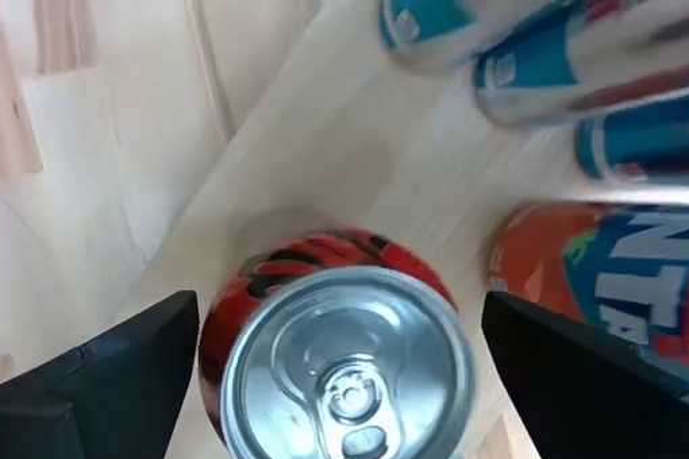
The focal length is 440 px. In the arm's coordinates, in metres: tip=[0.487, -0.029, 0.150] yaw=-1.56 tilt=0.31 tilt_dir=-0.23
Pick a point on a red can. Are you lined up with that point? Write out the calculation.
Red can: pixel (346, 378)
Going straight down, the gripper lands at: (353, 314)
Gap right in the image: about -0.004 m
Gap up in the image: about -0.009 m
Image right, in the arm's axes = (cos(yaw), sin(yaw)) = (cos(-1.56), sin(-1.56)) = (0.011, -1.000)
Image up, in the arm's axes = (-sin(yaw), cos(yaw)) = (1.000, 0.011)
Move = gap right * image right + gap up * image up = -0.004 * (0.011, -1.000) + (-0.009) * (1.000, 0.011) = (-0.009, 0.004) m
New position = tip + move = (0.487, -0.029) + (-0.009, 0.004) = (0.478, -0.025) m
Length of the move = sqrt((-0.009)^2 + 0.004^2) = 0.010 m
Lined up (within 0.02 m)? 0.010 < 0.02, so yes
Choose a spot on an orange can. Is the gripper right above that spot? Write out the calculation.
Orange can: pixel (612, 270)
Going straight down, the gripper lands at: (353, 314)
Gap right in the image: about 0.090 m
Gap up in the image: about 0.007 m
Image right, in the arm's axes = (cos(yaw), sin(yaw)) = (cos(-1.56), sin(-1.56)) = (0.011, -1.000)
Image up, in the arm's axes = (-sin(yaw), cos(yaw)) = (1.000, 0.011)
Move = gap right * image right + gap up * image up = 0.090 * (0.011, -1.000) + 0.007 * (1.000, 0.011) = (0.008, -0.090) m
New position = tip + move = (0.487, -0.029) + (0.008, -0.090) = (0.495, -0.119) m
Length of the move = sqrt(0.008^2 + (-0.090)^2) = 0.090 m
Lined up (within 0.02 m)? 0.090 >= 0.02, so no
